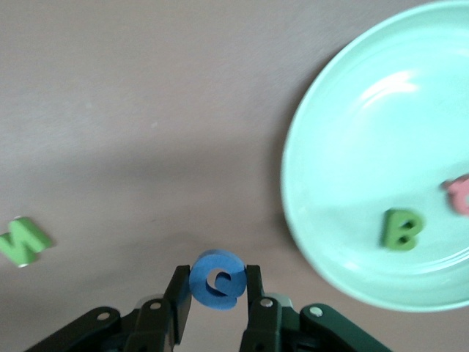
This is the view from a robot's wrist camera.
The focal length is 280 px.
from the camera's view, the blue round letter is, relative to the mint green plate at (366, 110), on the left.
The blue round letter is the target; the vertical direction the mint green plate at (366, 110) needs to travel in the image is down.
